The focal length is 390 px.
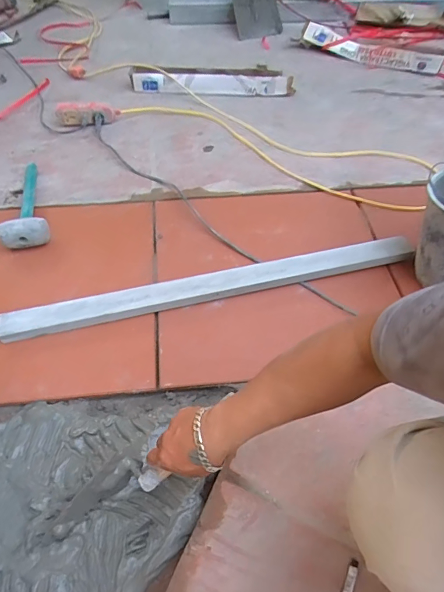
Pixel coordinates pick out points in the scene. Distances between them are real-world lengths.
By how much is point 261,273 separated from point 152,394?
0.32 meters

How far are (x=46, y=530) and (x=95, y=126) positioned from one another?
3.390 feet

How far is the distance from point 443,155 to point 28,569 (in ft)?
4.79

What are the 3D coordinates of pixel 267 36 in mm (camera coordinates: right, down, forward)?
(187, -1085, 1657)

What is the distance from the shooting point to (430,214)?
2.625 ft

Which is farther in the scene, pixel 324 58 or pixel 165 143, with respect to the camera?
pixel 324 58

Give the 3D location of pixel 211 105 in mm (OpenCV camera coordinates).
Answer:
(-37, -621, 1283)

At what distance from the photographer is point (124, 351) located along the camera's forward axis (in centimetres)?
70.1

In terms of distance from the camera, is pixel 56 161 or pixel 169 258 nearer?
pixel 169 258

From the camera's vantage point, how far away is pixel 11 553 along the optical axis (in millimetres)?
527

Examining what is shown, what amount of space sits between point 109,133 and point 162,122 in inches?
6.59

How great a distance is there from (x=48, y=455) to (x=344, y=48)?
6.250 ft

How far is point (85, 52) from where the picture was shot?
1.41 metres

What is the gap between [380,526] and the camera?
29.1 centimetres

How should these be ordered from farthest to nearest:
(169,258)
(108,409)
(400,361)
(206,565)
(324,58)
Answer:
(324,58), (169,258), (108,409), (206,565), (400,361)

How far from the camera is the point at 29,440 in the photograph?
61.8cm

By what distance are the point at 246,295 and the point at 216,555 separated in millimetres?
446

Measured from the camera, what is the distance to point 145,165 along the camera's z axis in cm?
104.8

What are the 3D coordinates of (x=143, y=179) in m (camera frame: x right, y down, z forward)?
(-0.207, -0.304, 1.012)

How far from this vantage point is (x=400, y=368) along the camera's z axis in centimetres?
34.8

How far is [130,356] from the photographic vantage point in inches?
27.48

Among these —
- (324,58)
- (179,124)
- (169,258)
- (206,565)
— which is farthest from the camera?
(324,58)

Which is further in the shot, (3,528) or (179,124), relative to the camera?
(179,124)
